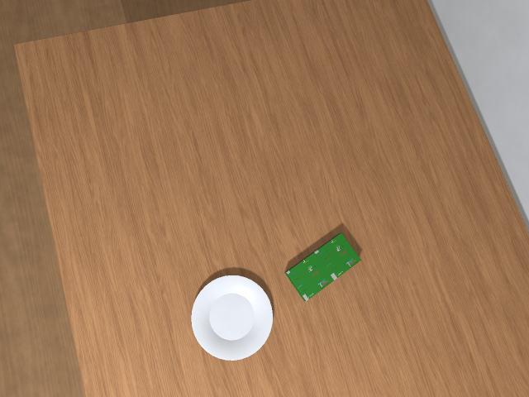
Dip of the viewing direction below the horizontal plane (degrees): 75
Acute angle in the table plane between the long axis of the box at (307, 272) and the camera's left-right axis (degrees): 35
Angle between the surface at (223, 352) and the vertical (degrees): 77
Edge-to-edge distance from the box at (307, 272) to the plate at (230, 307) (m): 0.06
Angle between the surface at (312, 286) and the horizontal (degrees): 0
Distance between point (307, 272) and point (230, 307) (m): 0.16
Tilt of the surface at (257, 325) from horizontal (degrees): 23
